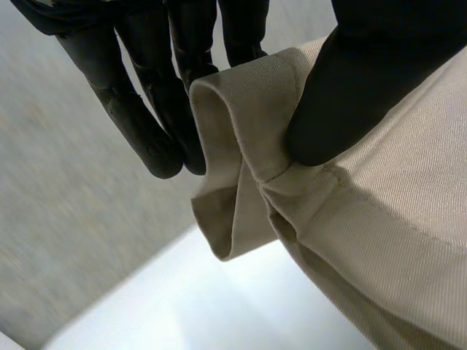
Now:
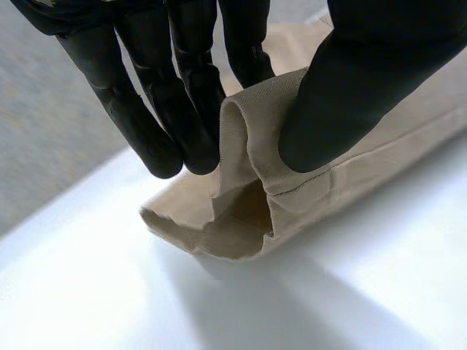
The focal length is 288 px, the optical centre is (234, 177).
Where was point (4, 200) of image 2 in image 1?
[78, 290]
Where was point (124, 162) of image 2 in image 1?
[176, 256]
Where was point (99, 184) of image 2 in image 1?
[157, 278]
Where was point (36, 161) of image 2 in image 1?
[105, 256]
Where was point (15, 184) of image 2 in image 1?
[88, 276]
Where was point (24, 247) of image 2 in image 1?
[97, 337]
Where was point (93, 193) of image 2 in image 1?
[153, 287]
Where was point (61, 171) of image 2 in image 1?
[123, 263]
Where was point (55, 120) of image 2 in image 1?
[122, 223]
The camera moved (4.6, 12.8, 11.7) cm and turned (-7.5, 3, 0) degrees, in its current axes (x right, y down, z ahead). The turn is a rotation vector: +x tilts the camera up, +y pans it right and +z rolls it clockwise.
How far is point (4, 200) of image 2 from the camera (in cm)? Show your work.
Match in image 1: (78, 290)
Lens distortion: small
With the camera's turn undone = (78, 290) rotated by (7.5, -3, 0) degrees = (65, 251)
Parallax in x = 65 - 4 = 61 px
Pixels from centre = 65 - 234 = -169 px
Depth = (focal length · move right - pixels from centre · move ahead) / parallax = (288 · 4.6 - (-169) · 11.7) / 61 = (1324.8 - (-1977.3)) / 61 = 3302.1 / 61 = 54.1 cm
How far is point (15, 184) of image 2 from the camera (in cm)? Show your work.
Match in image 1: (88, 276)
Lens distortion: small
With the camera's turn undone = (88, 276) rotated by (7.5, -3, 0) degrees = (74, 238)
Parallax in x = 74 - 15 = 59 px
Pixels from centre = 74 - 234 = -160 px
Depth = (focal length · move right - pixels from centre · move ahead) / parallax = (288 · 4.6 - (-160) · 11.7) / 59 = (1324.8 - (-1872)) / 59 = 3196.8 / 59 = 54.2 cm
